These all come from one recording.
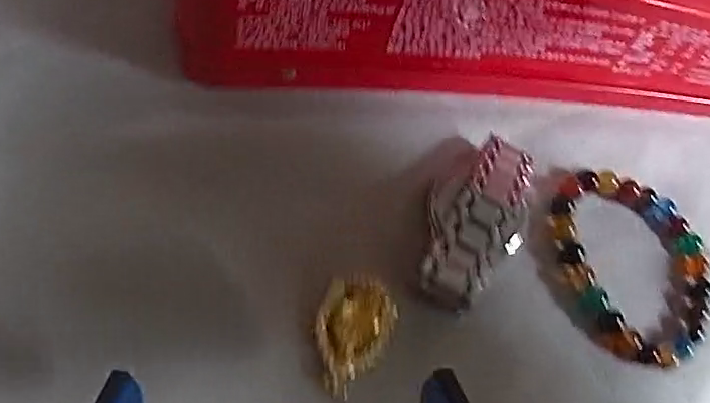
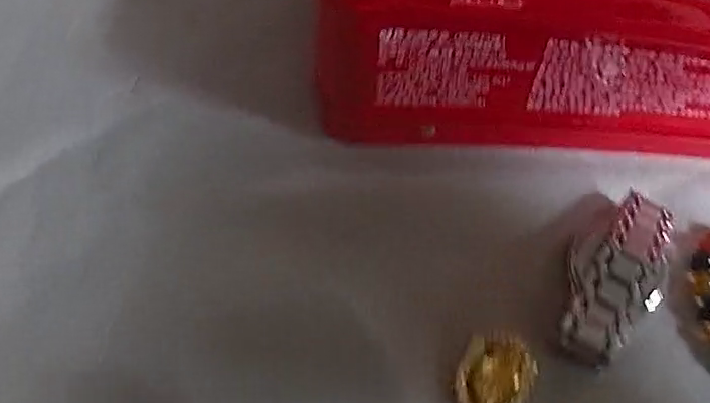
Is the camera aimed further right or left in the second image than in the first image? left
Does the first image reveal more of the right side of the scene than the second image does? yes
